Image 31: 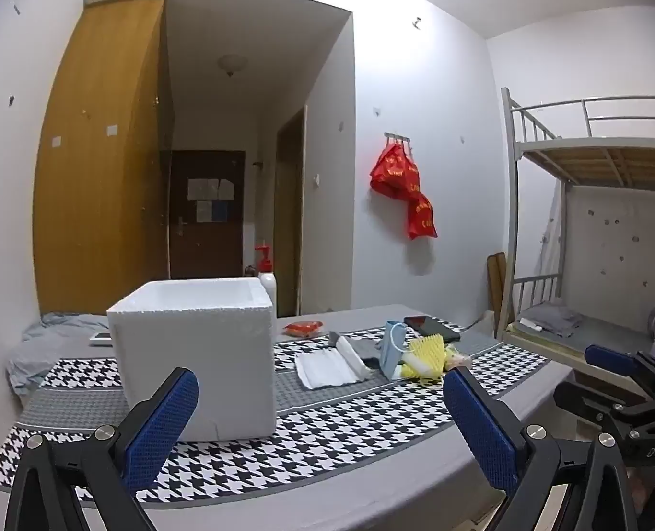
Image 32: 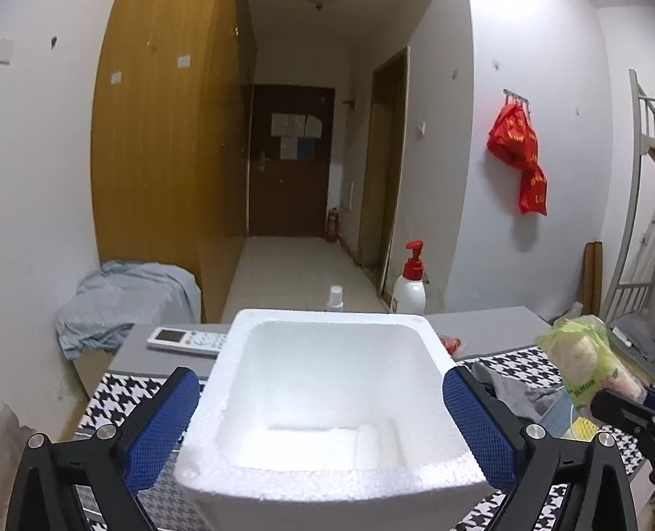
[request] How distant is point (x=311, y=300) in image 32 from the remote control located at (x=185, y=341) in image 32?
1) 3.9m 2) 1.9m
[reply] 2) 1.9m
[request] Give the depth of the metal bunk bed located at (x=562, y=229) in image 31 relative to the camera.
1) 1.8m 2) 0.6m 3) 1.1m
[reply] 1) 1.8m
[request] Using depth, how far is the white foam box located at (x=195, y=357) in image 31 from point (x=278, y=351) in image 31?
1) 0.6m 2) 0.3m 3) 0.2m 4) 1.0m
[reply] 2) 0.3m
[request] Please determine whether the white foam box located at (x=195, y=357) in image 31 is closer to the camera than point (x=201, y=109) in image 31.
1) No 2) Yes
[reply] 2) Yes
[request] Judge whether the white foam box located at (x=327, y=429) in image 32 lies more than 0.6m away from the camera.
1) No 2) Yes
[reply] 1) No
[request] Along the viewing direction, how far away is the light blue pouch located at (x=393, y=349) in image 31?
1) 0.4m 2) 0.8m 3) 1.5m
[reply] 1) 0.4m
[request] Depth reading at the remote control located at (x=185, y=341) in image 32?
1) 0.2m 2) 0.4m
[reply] 2) 0.4m
